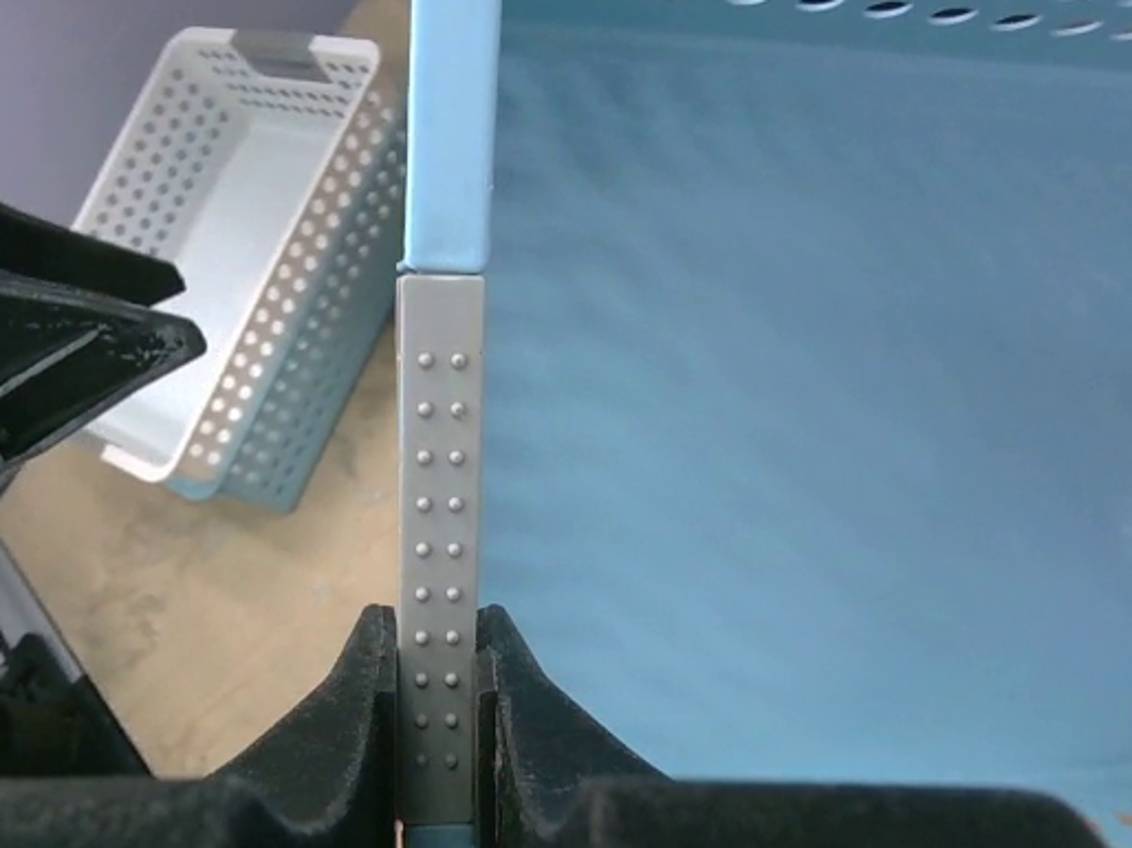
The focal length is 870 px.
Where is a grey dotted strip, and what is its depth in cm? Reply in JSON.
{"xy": [439, 307], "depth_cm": 11.1}
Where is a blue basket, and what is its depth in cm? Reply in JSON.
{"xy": [800, 238], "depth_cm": 22.9}
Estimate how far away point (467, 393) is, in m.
0.113
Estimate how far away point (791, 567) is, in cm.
24.1
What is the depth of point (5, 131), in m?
0.639
